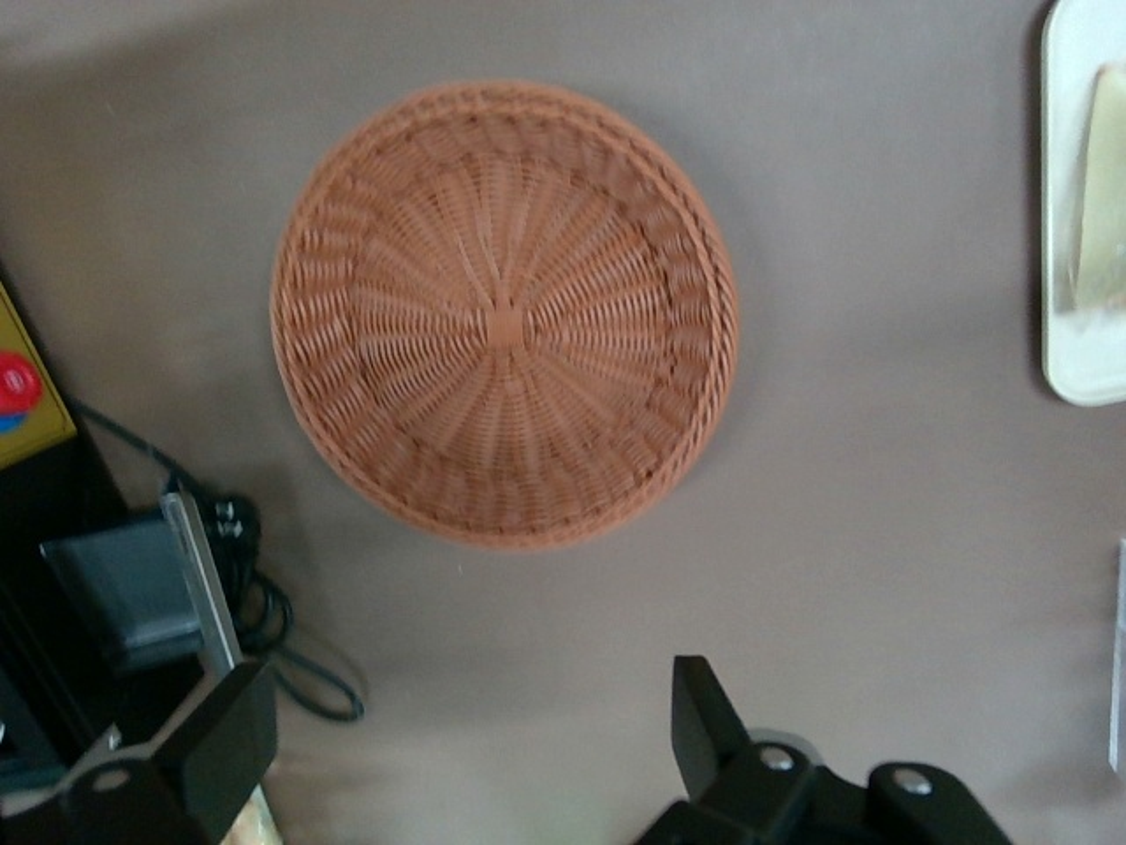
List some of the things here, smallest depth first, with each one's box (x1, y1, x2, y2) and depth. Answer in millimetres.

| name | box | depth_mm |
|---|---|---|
| white rectangular tray | [1042, 0, 1126, 405] | 461 |
| round wicker basket | [271, 83, 737, 549] | 465 |
| yellow emergency stop box | [0, 283, 76, 470] | 476 |

